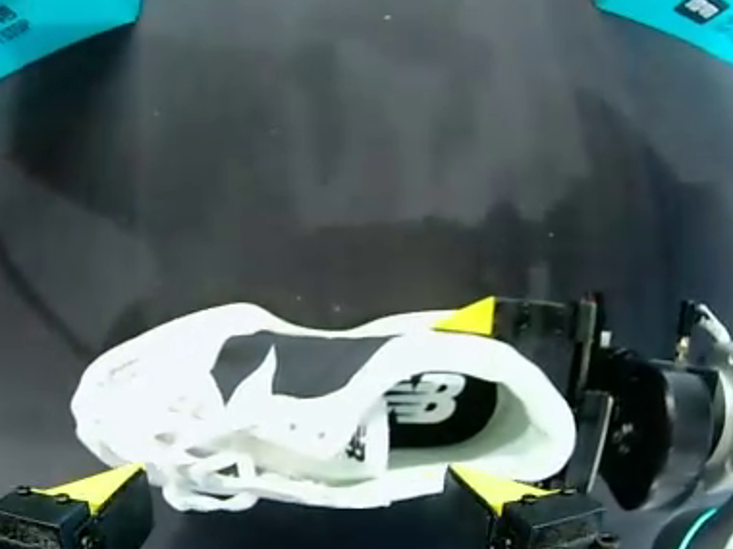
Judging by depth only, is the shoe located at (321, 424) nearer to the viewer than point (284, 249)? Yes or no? yes
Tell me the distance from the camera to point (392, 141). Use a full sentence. The camera sees point (392, 141) at a depth of 269 millimetres.
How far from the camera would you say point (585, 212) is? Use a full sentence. Along the camera's viewing axis, point (585, 212) is 280 millimetres out.
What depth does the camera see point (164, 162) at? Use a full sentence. Along the camera's viewing axis, point (164, 162) is 256 millimetres out.
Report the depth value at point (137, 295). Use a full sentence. The distance between the camera and point (137, 295) comes out to 254 millimetres.
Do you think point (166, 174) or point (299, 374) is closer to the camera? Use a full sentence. Looking at point (166, 174) and point (299, 374), the camera sits closer to point (299, 374).
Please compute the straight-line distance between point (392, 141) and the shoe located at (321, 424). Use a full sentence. Measured in 3D, the distance from point (392, 141) to the shoe located at (321, 424) is 190 millimetres.
